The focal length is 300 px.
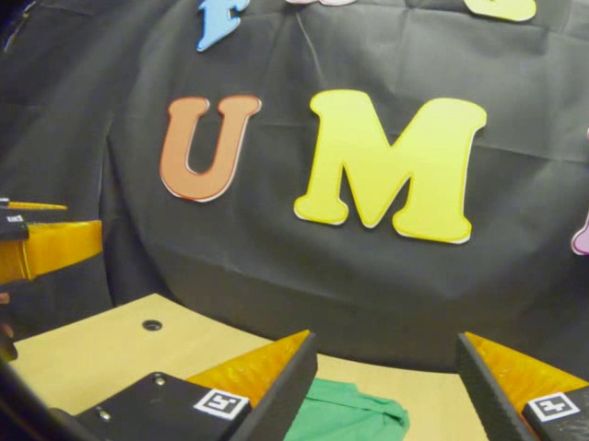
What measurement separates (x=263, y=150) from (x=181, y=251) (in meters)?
0.368

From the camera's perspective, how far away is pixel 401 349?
549 millimetres

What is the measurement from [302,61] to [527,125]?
20.45 inches

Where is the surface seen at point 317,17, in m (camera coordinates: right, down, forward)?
(0.007, -0.570, 0.577)

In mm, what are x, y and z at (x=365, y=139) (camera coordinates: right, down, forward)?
(132, -179, 540)

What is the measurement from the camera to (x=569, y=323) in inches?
14.86

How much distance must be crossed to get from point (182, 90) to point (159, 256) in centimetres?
52.3

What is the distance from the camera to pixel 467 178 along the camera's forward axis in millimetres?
461

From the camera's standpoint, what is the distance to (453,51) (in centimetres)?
46.1

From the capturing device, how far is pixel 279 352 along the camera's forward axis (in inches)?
5.04

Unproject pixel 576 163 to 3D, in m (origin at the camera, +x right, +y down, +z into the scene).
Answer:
(0.514, -0.122, 0.350)

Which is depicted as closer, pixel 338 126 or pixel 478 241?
pixel 478 241

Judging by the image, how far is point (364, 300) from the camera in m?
0.560

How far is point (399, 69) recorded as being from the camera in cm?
51.0

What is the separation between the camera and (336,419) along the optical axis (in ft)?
1.279

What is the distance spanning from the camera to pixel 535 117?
1.284ft

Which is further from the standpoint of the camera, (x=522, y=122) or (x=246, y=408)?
(x=522, y=122)

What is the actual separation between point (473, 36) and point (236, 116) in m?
0.590

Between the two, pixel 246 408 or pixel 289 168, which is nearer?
pixel 246 408

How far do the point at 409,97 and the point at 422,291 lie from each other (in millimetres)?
438

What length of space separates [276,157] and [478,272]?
1.609ft
